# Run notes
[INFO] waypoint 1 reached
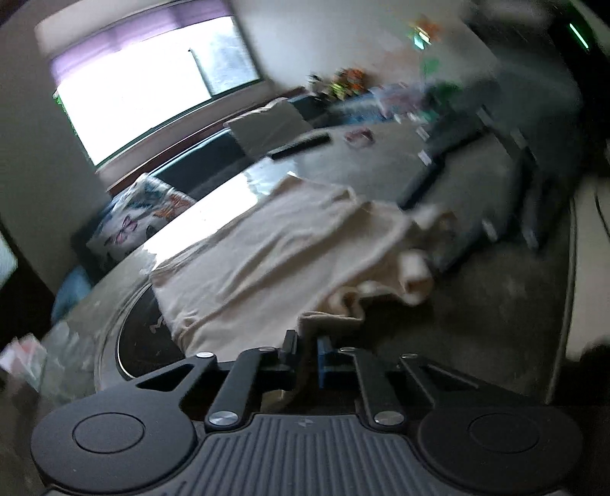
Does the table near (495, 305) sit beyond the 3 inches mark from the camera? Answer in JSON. {"answer": true}
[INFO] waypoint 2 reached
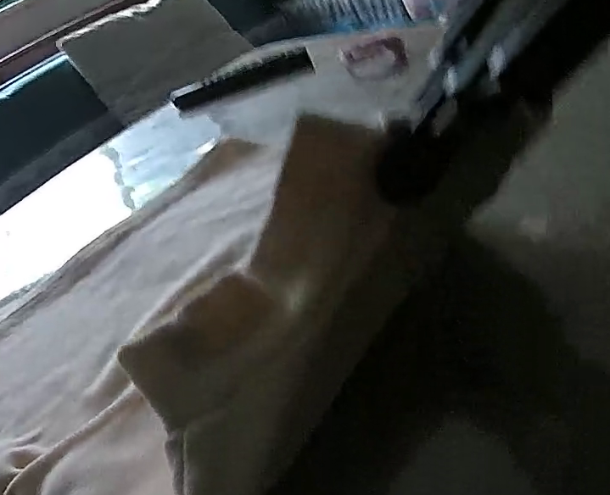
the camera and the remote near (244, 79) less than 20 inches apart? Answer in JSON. {"answer": false}
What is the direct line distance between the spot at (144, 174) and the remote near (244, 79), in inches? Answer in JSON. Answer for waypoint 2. {"answer_in": 8.6}
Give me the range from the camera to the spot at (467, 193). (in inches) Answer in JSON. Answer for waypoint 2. {"answer_in": 9.3}
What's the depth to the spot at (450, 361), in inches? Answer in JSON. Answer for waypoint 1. {"answer_in": 5.9}
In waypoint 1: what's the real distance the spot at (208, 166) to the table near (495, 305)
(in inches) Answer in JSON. {"answer_in": 79.0}
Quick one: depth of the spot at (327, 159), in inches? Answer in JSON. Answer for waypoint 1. {"answer_in": 20.8}
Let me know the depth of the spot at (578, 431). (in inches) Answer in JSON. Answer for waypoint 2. {"answer_in": 7.0}
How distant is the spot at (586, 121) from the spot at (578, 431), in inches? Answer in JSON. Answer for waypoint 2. {"answer_in": 9.9}
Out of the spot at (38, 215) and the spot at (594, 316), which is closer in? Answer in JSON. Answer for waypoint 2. {"answer": "spot at (594, 316)"}
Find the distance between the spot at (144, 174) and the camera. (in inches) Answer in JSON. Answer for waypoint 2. {"answer_in": 21.3}
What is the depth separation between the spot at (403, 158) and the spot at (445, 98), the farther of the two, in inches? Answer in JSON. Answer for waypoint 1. {"answer_in": 43.1}
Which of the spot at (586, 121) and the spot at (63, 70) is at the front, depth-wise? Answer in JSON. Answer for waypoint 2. {"answer": "spot at (586, 121)"}
